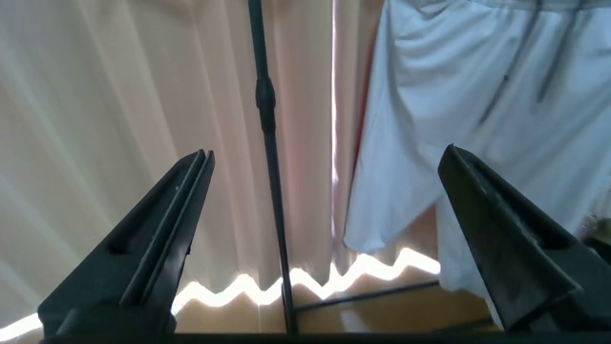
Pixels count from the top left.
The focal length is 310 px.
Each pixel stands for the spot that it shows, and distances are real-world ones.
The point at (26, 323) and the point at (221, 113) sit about 1.070 meters from each other.
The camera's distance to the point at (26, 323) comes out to 1.063 meters.
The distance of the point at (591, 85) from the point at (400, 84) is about 0.312 meters.
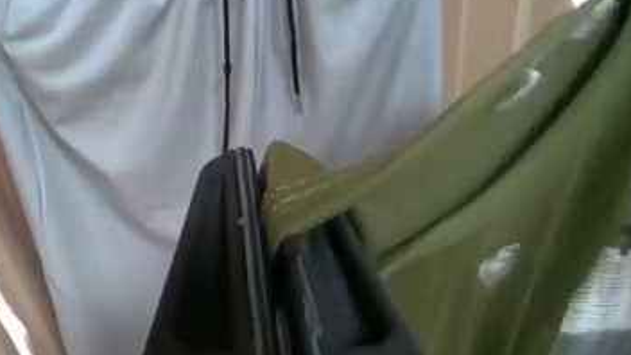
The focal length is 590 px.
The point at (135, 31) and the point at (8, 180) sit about 0.264 meters from each other.
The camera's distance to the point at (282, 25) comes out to 0.516 meters.
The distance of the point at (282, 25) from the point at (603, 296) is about 0.581 meters.
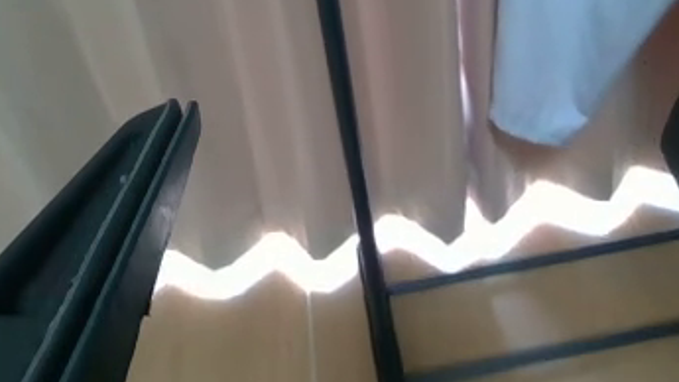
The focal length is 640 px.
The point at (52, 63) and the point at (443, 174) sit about 0.559 meters from each other.
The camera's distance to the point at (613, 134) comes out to 0.940 meters.
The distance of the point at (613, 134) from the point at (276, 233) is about 0.552 meters.
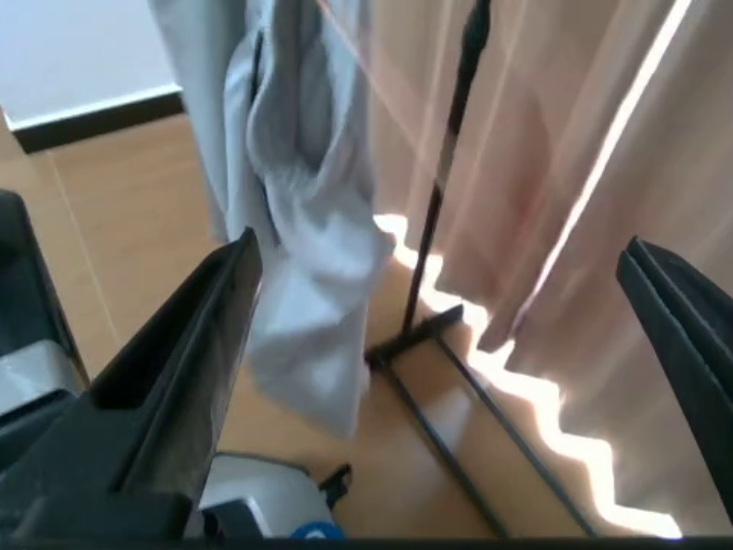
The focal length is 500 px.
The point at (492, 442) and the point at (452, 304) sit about 0.344 meters from each other.
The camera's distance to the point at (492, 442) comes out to 1.085 meters.
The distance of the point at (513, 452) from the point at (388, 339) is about 0.395 meters.
